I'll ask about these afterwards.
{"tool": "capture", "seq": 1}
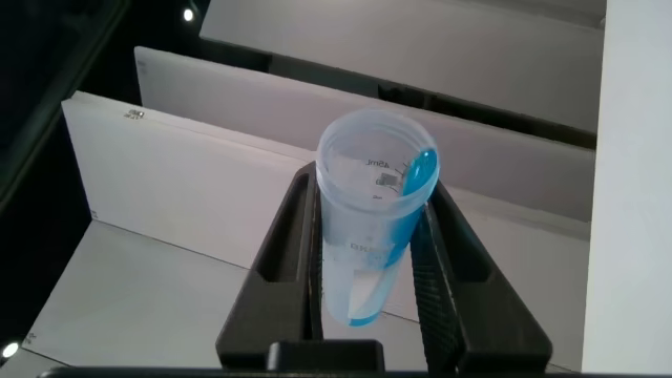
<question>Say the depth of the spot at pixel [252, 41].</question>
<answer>1455 mm</answer>
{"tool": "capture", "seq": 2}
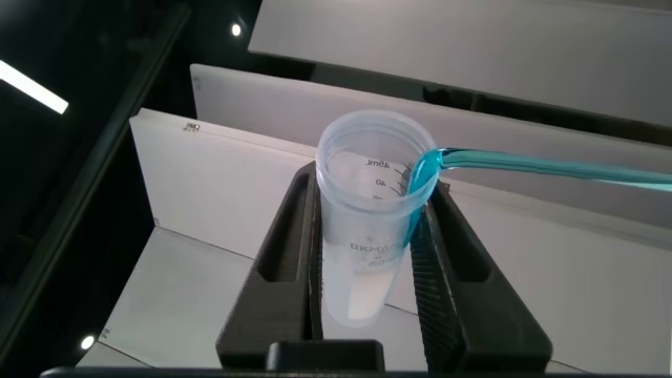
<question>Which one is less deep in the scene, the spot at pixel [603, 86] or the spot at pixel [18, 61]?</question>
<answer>the spot at pixel [603, 86]</answer>
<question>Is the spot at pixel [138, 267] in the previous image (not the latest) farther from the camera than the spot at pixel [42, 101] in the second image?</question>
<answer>no</answer>
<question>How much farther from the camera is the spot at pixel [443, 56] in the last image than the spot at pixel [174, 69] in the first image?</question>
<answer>292 mm</answer>
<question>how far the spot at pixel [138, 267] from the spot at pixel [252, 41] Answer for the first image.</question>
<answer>1000 mm</answer>
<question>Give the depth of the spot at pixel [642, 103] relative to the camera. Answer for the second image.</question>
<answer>1194 mm</answer>
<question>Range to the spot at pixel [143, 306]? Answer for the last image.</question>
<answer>1150 mm</answer>
